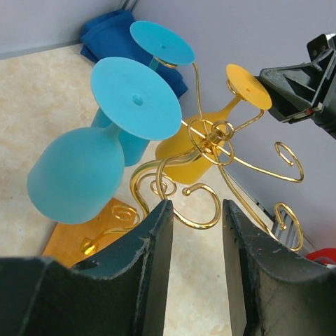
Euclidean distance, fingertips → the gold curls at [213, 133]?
Right now, the gold curls at [213, 133] is 6.0 in from the gripper tips.

